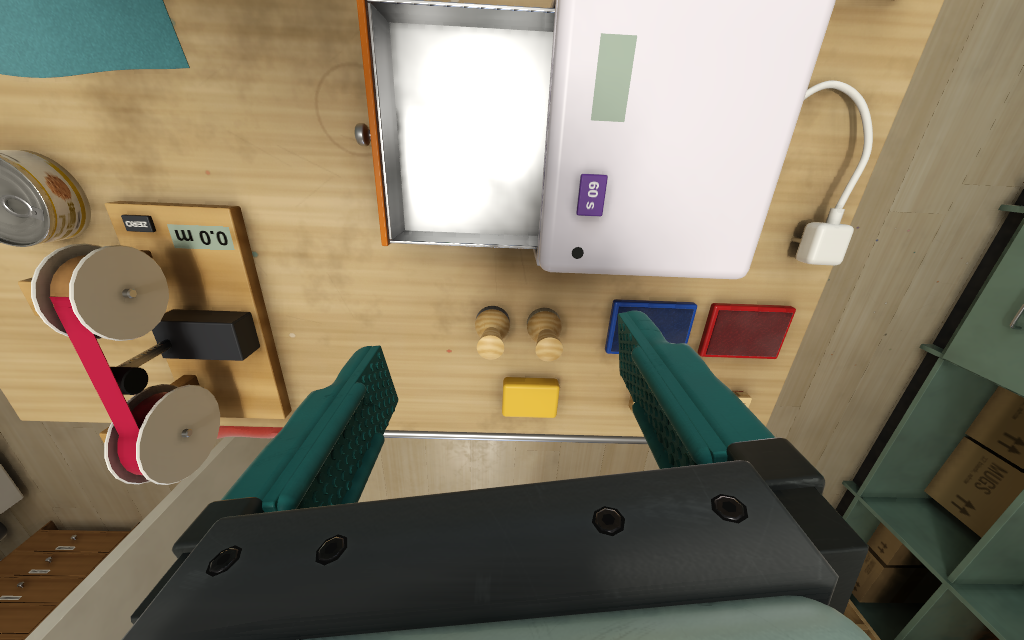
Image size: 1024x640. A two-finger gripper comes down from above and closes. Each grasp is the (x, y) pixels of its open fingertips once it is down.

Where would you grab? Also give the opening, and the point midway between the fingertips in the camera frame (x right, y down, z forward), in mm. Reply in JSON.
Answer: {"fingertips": [[525, 339], [567, 330]], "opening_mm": 47, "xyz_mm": [37, 16, 397]}

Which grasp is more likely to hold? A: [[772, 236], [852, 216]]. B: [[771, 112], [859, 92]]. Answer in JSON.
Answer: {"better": "A", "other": "off_balance"}

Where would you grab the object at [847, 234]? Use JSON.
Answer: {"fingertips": [[777, 226], [850, 206]]}

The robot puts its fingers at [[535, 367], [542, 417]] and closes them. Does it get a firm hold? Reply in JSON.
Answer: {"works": true}

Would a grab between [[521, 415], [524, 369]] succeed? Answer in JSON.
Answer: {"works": true}

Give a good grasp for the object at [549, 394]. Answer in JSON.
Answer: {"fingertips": [[496, 384], [561, 400]]}

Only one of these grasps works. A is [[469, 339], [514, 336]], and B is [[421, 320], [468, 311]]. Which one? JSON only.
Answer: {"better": "A", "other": "misses"}

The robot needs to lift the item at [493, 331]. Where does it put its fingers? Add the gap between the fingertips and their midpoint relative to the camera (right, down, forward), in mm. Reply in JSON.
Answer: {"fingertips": [[470, 332], [513, 335]], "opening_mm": 46, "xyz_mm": [-21, 15, 396]}

